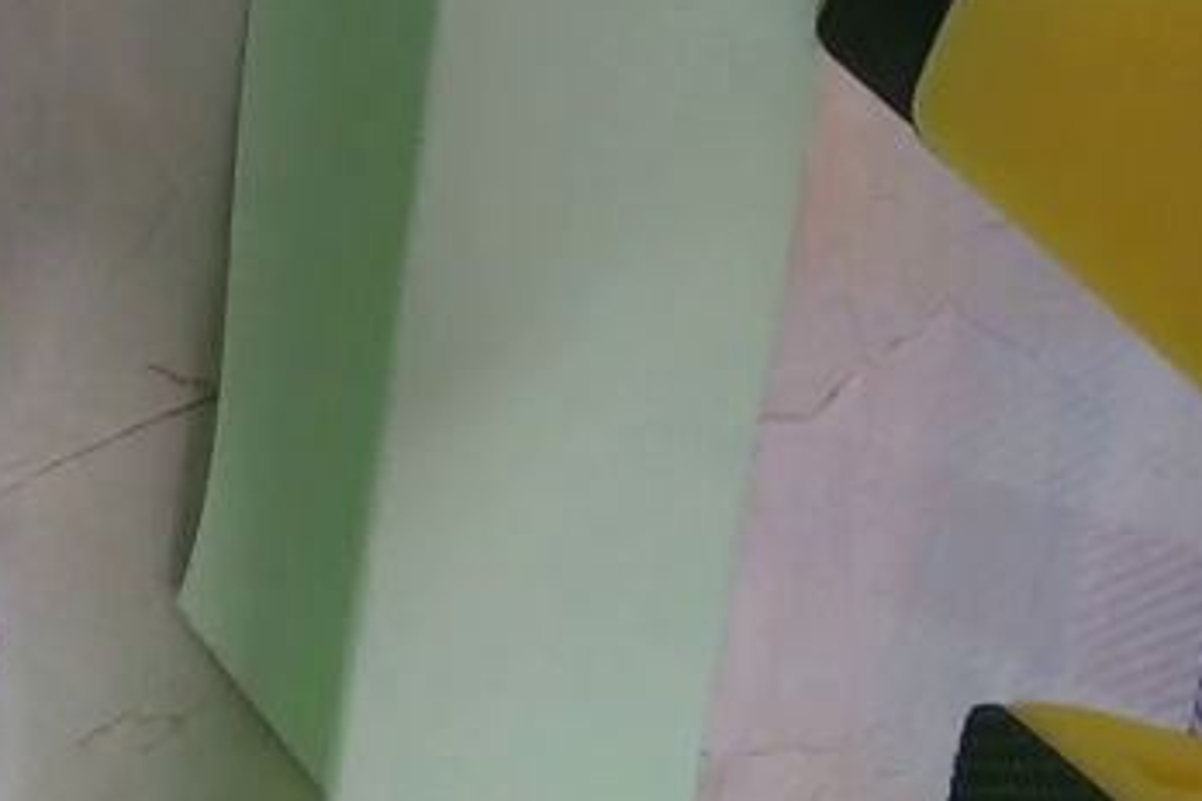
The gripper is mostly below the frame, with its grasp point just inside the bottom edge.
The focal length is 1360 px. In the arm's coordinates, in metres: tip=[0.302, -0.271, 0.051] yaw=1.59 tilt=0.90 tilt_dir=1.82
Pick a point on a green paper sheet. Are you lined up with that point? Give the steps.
Green paper sheet: at (526, 119)
Where the gripper would land, going straight down: (150, 628)
Gap right in the image ~ 0.041 m
Gap up in the image ~ 0.037 m
Image right, in the arm's axes = (cos(yaw), sin(yaw)) = (cos(1.59), sin(1.59)) = (-0.019, 1.000)
Image up, in the arm's axes = (-sin(yaw), cos(yaw)) = (-1.000, -0.019)
Move = gap right * image right + gap up * image up = 0.041 * (-0.019, 1.000) + 0.037 * (-1.000, -0.019) = (-0.038, 0.040) m
Target = tip + move = (0.302, -0.271) + (-0.038, 0.040) = (0.264, -0.231) m
Length of the move = sqrt((-0.038)**2 + 0.040**2) = 0.055 m
Lined up (within 0.02 m)? 0.055 >= 0.02, so no
